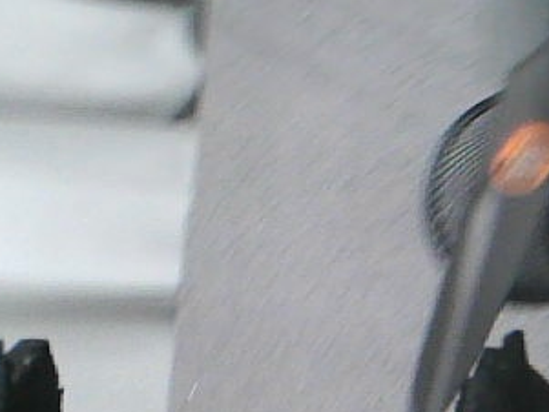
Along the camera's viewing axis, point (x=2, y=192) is 0.553 meters out.
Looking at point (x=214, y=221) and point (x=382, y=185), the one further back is point (x=214, y=221).
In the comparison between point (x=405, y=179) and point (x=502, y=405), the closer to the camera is point (x=502, y=405).
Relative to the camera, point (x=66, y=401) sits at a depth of 0.585 meters.
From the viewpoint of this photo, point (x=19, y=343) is 0.560 meters away.
